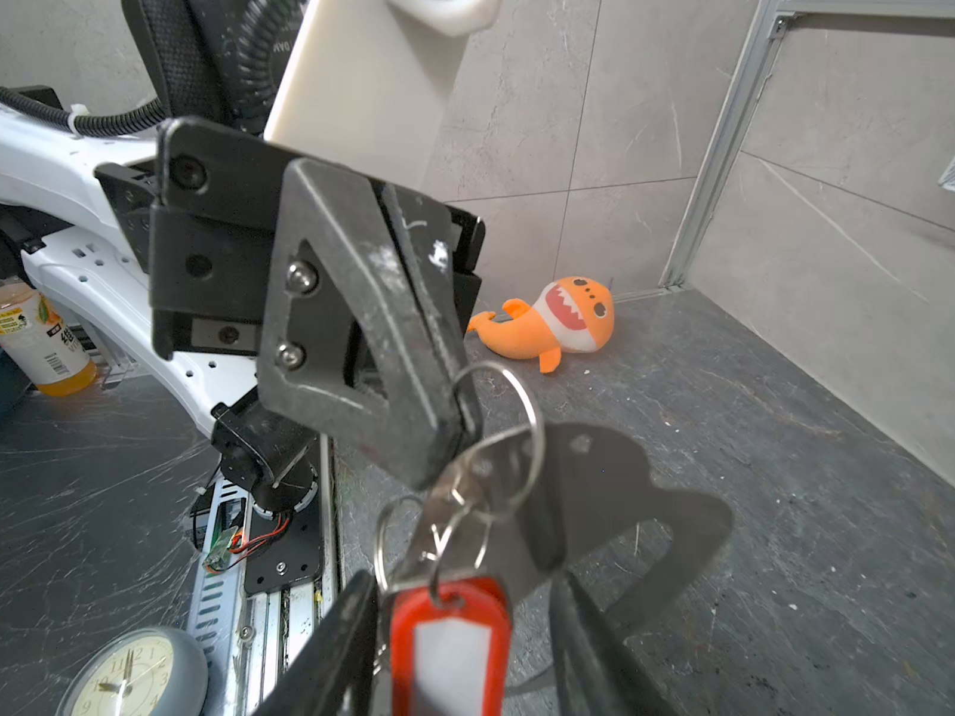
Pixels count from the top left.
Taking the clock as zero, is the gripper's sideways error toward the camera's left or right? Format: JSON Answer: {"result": "right"}
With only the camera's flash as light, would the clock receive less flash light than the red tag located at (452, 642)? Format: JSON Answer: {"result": "yes"}
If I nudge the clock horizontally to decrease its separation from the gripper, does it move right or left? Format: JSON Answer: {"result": "right"}
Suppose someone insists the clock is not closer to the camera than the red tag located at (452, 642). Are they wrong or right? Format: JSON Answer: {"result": "right"}
